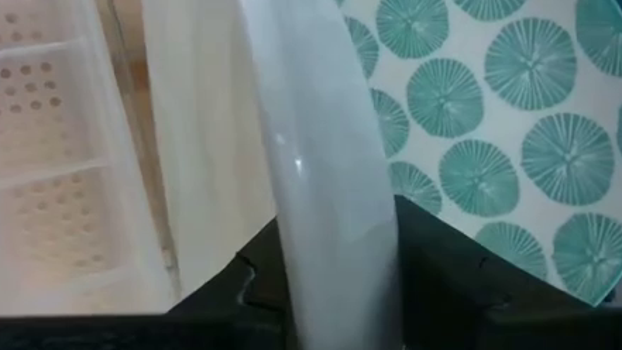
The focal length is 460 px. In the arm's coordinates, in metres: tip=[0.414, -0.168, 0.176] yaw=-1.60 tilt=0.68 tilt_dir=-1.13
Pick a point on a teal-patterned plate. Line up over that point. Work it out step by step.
Teal-patterned plate: pixel (473, 68)
Spot straight below the gripper: (142, 149)
Gap right in the image ≈ 0.079 m
Gap up in the image ≈ 0.040 m
Image right, in the arm's axes = (cos(yaw), sin(yaw)) = (cos(-1.60), sin(-1.60)) = (-0.029, -1.000)
Image up, in the arm's axes = (-sin(yaw), cos(yaw)) = (1.000, -0.029)
Move = gap right × image right + gap up × image up = 0.079 × (-0.029, -1.000) + 0.040 × (1.000, -0.029) = (0.038, -0.080) m
Goal = tip + move = (0.414, -0.168) + (0.038, -0.080) = (0.452, -0.248) m
Distance to move = √(0.038² + (-0.080)²) = 0.089 m
Lined up before moving (within 0.02 m)? 0.089 ≥ 0.02, so no
